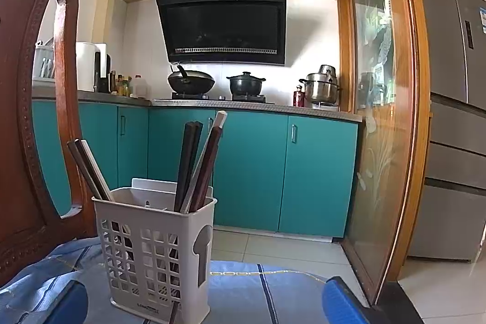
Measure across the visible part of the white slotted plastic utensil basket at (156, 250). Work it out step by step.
True size ≈ 18.0 cm
Edges: (147, 318), (156, 181)
Apparent size = √((156 − 147)² + (318 − 181)²) = 137 px
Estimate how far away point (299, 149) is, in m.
1.508
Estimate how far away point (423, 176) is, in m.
1.017
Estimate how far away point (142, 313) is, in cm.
34.2
